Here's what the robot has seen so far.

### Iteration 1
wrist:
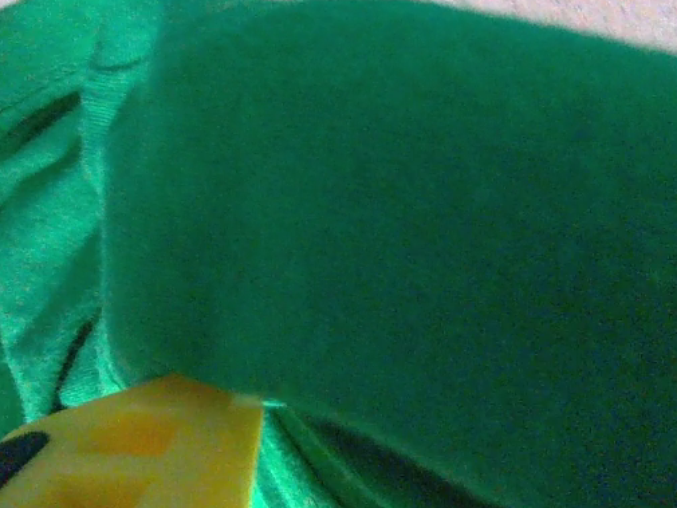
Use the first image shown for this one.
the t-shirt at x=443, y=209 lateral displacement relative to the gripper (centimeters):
1.4 to the right
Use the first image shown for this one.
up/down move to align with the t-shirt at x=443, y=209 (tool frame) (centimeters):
3.6 up

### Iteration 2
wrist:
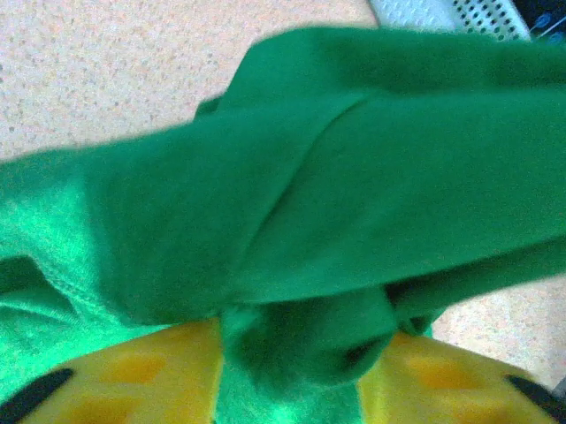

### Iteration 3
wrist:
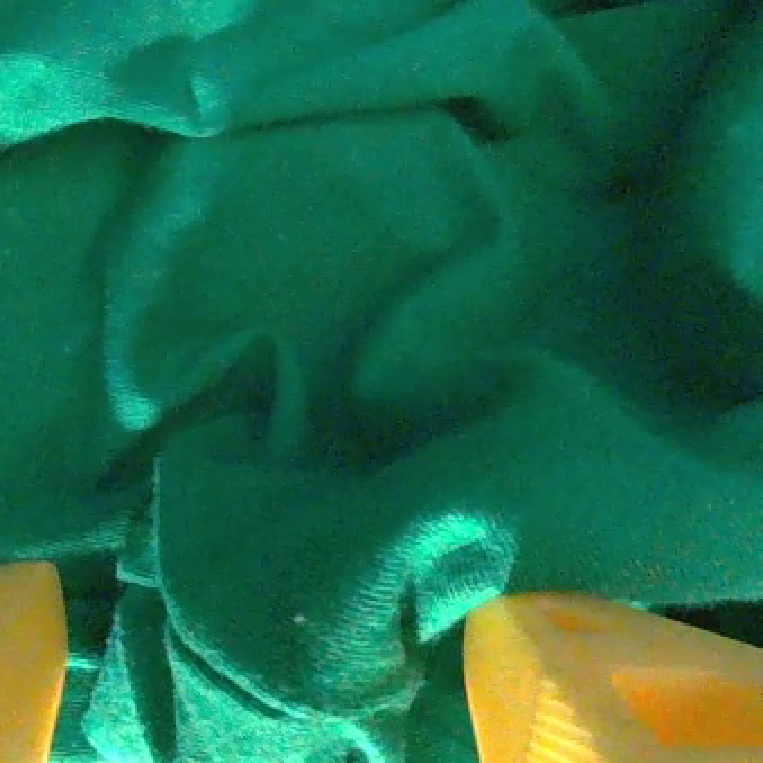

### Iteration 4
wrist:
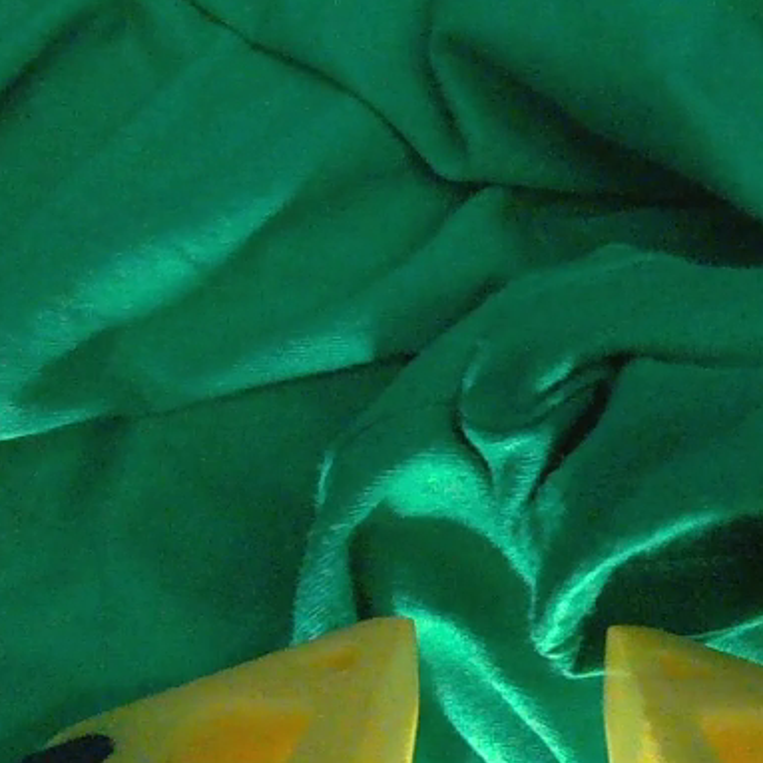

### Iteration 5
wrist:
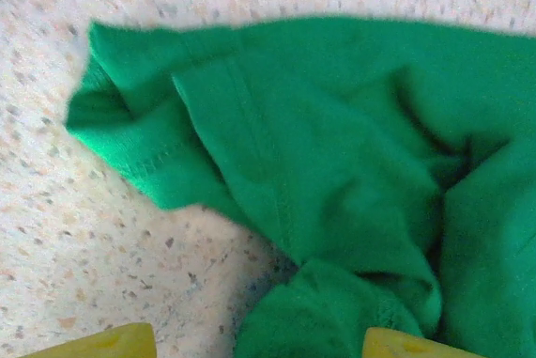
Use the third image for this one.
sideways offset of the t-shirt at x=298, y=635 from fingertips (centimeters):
0.3 to the right
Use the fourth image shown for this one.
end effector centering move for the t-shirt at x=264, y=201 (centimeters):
4.3 to the left, 3.9 up
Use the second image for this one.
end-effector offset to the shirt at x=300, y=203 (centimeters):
0.2 to the right, 4.5 up, 0.9 back
